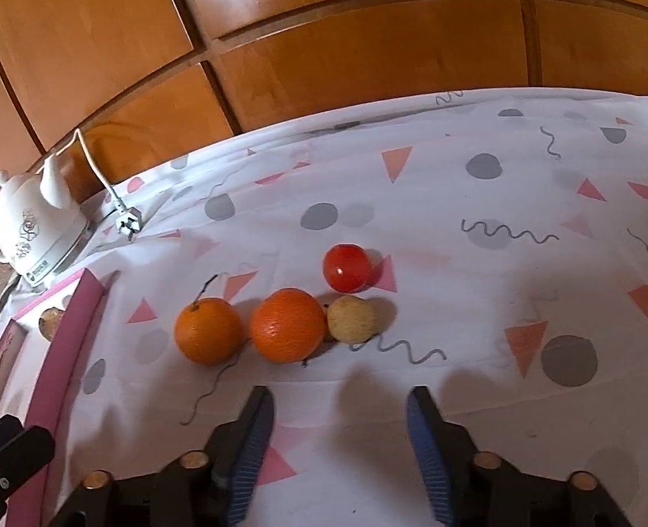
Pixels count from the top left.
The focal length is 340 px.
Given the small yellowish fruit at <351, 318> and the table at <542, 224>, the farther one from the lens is the table.
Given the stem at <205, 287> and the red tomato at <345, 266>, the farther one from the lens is the stem.
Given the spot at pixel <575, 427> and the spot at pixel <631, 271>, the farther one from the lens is the spot at pixel <631, 271>.
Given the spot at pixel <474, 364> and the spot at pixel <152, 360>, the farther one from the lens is the spot at pixel <152, 360>.
